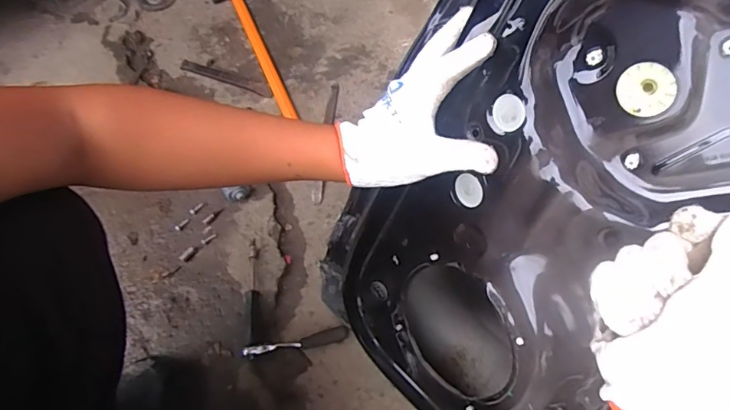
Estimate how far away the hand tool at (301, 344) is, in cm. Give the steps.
Opposite edges: (242, 355), (349, 332)
True size across the view ≈ 16.0 cm
Size in pixels = √((349 − 242)² + (355 − 332)²) = 109 px
Focal length ≈ 480 px
Distance from the camera = focal length × true size / size in pixels = 480 × 16.0 / 109 = 70.5 cm
